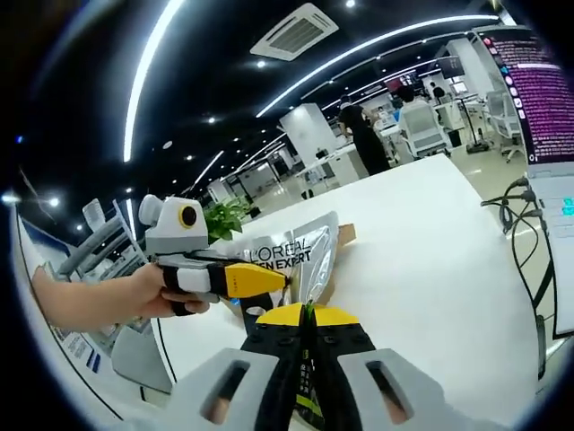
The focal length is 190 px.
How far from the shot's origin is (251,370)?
0.149 ft

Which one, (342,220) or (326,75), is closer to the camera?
(342,220)

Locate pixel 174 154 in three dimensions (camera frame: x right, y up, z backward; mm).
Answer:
(-2901, 1473, -3382)

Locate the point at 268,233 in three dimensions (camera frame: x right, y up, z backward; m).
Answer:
(-0.187, -0.074, -1.040)

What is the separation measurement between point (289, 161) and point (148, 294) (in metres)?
5.681

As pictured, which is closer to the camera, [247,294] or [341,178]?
[247,294]

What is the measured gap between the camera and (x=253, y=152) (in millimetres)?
5276

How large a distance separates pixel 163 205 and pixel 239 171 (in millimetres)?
5538

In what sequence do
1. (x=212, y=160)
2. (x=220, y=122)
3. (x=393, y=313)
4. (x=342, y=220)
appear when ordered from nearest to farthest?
1. (x=393, y=313)
2. (x=342, y=220)
3. (x=220, y=122)
4. (x=212, y=160)

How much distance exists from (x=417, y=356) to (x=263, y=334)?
0.229m

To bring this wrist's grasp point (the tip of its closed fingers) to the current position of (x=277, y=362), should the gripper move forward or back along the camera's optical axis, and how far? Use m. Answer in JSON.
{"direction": "back", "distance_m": 0.077}

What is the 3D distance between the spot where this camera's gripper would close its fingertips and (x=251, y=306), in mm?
70

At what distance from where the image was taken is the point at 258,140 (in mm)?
5288

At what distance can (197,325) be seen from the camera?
1.637 ft

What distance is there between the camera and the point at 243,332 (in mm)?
384

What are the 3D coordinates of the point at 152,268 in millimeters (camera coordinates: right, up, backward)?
(-163, -54, -153)

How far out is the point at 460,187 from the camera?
1.339ft

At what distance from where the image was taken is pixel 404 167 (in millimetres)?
801

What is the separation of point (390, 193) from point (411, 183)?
0.309 feet

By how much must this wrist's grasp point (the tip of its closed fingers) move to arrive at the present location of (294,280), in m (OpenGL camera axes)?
(-0.017, 0.009, -0.012)

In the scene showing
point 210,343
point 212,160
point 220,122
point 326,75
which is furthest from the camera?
point 212,160

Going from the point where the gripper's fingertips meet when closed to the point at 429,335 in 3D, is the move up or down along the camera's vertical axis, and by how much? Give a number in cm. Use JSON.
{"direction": "down", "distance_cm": 10.2}

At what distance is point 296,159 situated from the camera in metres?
5.573

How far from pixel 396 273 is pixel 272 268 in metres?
0.271

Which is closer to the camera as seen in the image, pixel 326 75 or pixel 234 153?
pixel 326 75

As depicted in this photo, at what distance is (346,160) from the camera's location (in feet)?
9.884

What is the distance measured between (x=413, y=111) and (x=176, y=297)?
2.385 meters
